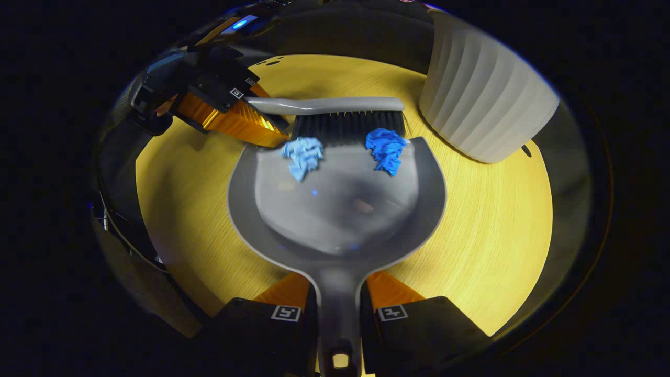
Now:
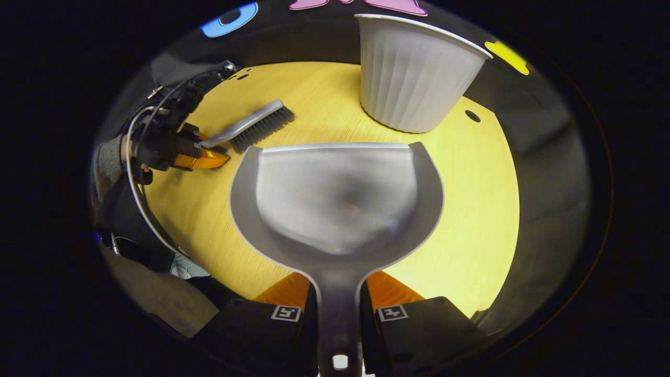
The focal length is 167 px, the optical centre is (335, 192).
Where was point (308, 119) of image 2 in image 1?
hidden
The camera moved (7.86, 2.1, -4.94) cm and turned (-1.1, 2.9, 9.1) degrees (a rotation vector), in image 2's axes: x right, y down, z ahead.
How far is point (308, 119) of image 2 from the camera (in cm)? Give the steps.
Match in image 1: hidden, so can't triangulate
Estimated depth ≈ 29.4 cm
